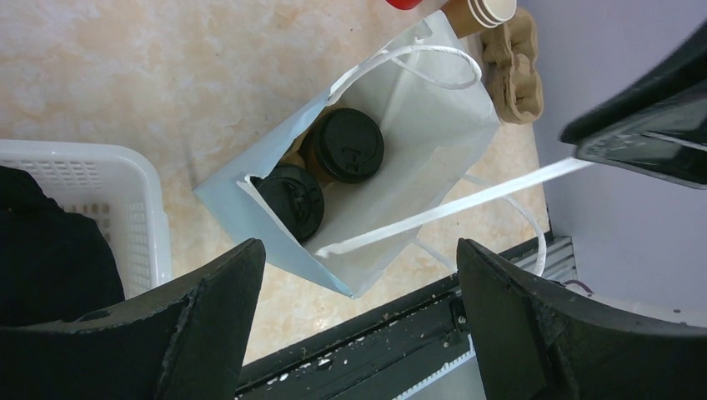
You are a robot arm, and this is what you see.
Is the camera closer to the cardboard carrier at (x=518, y=71) than to the white basket at (x=125, y=158)?
Answer:
no
Could you estimate how far point (x=617, y=186) is from the camera? Don't use digits.
Answer:
seventy-four centimetres
which of the pale blue bag at (x=433, y=108) and point (x=373, y=51) does the camera see from farther away
Answer:
point (x=373, y=51)
what depth is point (x=144, y=127) at
Don't use digits.
Answer:
forty-one centimetres
Work out how far point (x=525, y=48) is from the camera's viewpoint. Don't use digits.
Answer:
seventy centimetres
How long would a straight line from point (x=617, y=186) to the pale blue bag at (x=433, y=108) be? Don't use digits.
Answer:
sixty-one centimetres
what's the real distance point (x=144, y=127) to the cardboard carrier at (x=518, y=71)
Don't use digits.
Answer:
sixty-three centimetres
